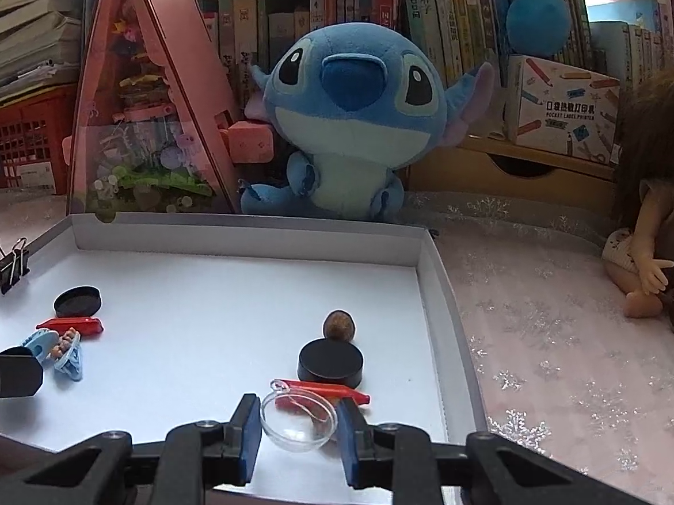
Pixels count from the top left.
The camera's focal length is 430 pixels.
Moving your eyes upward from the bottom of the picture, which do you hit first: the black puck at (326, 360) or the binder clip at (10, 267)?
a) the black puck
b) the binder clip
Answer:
a) the black puck
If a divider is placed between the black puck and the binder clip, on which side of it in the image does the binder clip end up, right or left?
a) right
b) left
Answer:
b) left
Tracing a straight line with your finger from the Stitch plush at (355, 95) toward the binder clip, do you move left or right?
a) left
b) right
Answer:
a) left
